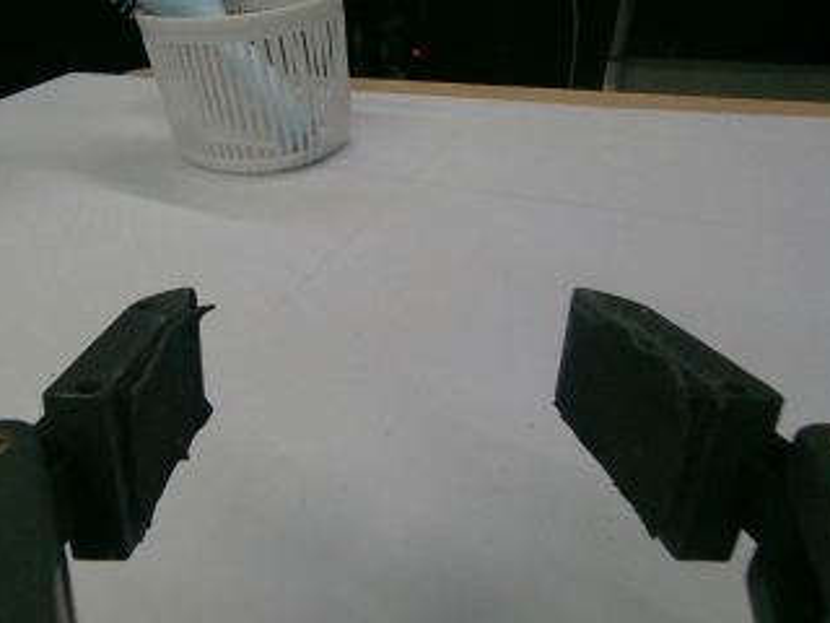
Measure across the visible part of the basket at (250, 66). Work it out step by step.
Actual size ≈ 11.6 cm
Edge pixels: (163, 98), (345, 72)
Size in the image = √((345 − 163)² + (98 − 72)²) = 184 px
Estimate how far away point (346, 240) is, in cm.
28.2
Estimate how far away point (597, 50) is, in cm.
144.5
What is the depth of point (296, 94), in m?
0.33
